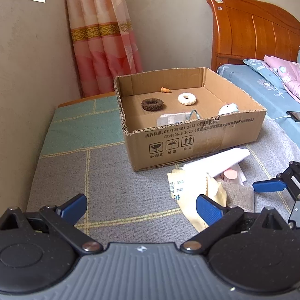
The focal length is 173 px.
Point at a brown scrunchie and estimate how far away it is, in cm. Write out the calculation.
Pixel: (152, 104)
Edge pixels: (141, 104), (164, 104)
Span in pixels = 164 - 141 = 23 px
True span ≈ 5.0 cm
Distance = focal length * true span / span in pixels = 173 * 5.0 / 23 = 37.6 cm
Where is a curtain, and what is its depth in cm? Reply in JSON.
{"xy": [104, 46], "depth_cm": 68.0}
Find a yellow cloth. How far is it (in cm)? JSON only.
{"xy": [190, 190], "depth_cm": 20.7}
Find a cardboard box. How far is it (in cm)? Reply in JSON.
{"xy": [190, 143], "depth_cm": 24.9}
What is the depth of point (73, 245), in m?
0.06
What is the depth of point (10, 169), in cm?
22.4
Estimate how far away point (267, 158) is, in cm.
26.2
